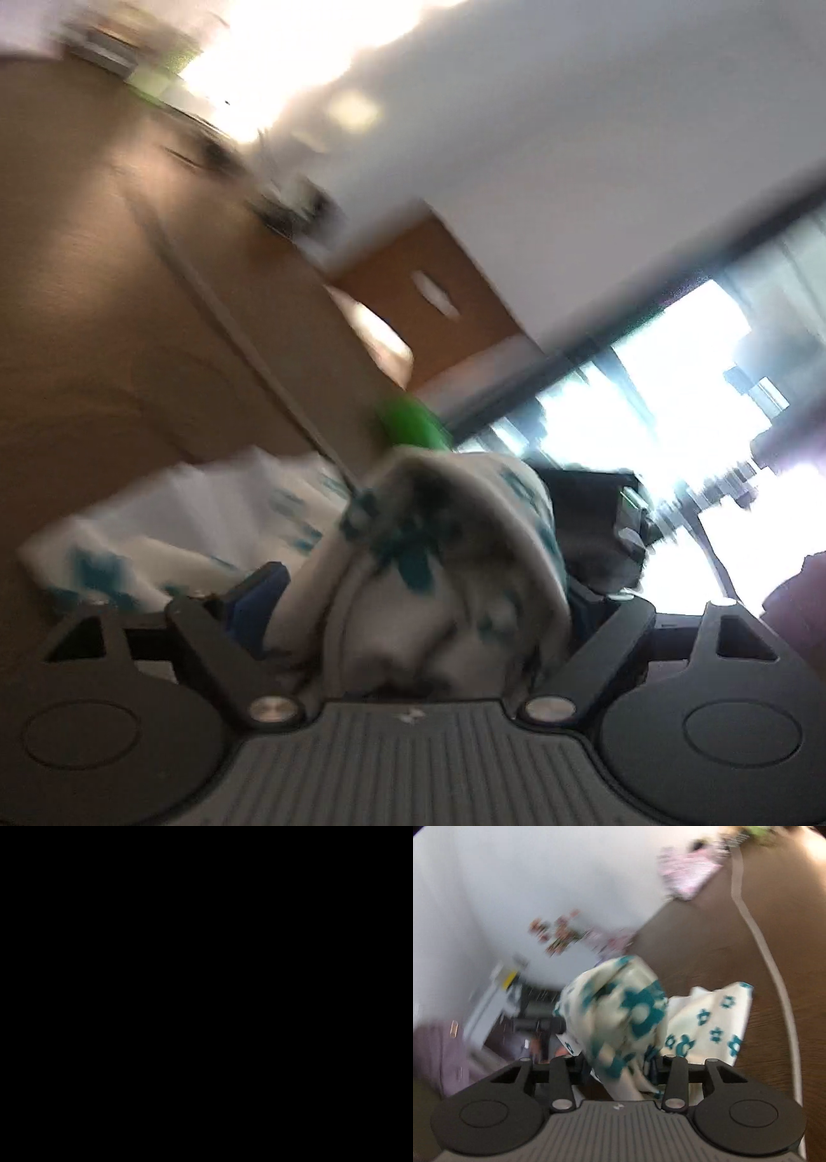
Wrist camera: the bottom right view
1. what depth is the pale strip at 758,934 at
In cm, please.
15.9cm
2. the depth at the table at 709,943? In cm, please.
25.0cm
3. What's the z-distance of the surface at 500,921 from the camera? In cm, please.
167.0cm
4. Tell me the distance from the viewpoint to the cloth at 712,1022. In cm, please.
15.4cm
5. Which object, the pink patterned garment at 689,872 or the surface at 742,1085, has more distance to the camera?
the pink patterned garment at 689,872
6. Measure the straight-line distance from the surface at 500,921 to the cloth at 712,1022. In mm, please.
2244mm
